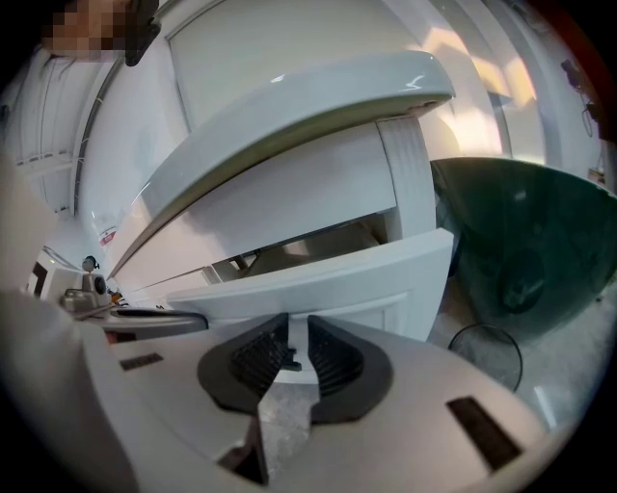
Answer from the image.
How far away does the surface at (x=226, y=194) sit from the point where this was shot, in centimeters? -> That's 15.0 centimeters.
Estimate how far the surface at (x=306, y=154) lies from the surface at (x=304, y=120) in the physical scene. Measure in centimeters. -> Estimated: 4.0 centimeters.
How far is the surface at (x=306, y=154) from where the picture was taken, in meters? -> Around 0.126 meters.
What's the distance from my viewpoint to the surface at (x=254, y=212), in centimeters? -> Maybe 15.6 centimeters.
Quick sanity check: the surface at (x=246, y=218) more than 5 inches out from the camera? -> yep
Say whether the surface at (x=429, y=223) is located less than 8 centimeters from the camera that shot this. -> nope
